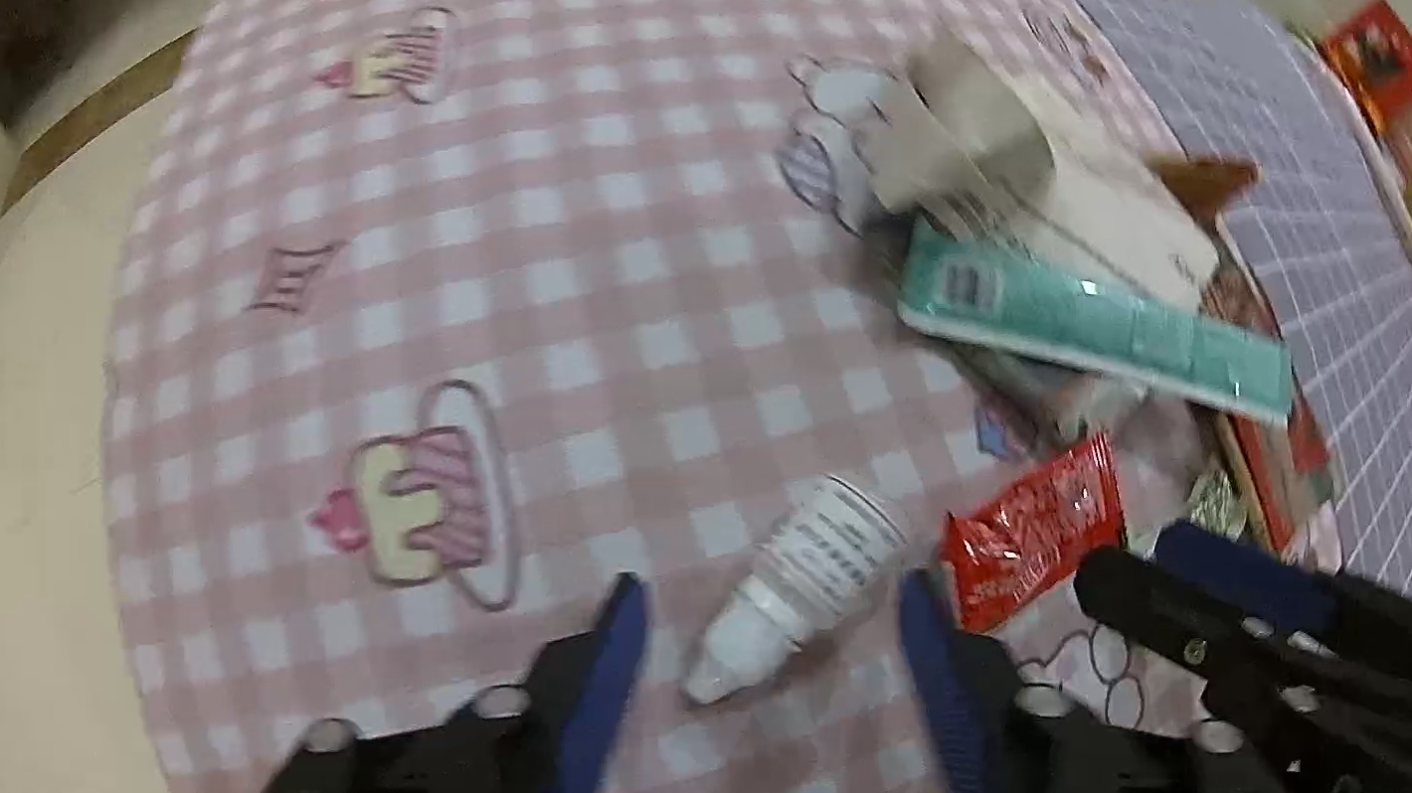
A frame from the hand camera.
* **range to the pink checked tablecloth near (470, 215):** 14.5 centimetres
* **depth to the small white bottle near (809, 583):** 13.3 centimetres
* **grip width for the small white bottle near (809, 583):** 2.4 centimetres
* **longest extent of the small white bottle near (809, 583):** 6.4 centimetres
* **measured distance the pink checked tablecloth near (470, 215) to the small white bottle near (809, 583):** 13.0 centimetres
